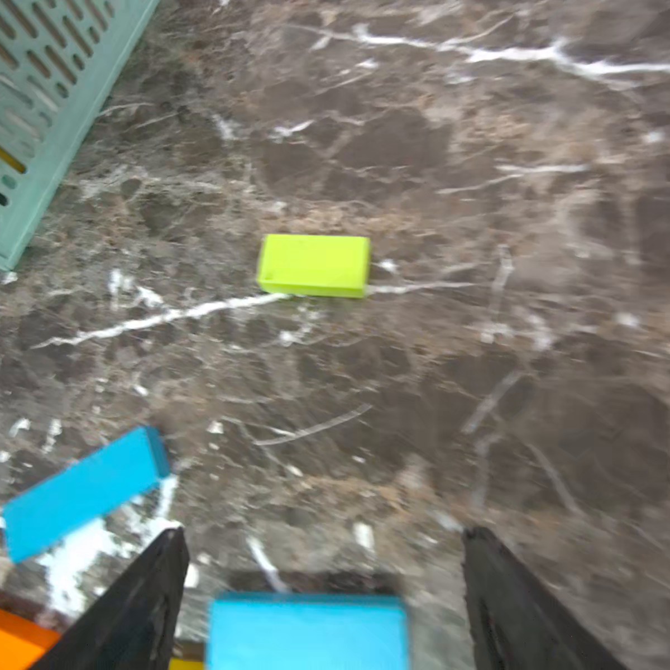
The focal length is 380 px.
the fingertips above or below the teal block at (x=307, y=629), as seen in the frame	above
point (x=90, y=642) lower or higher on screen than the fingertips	lower
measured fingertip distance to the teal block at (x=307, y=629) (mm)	101
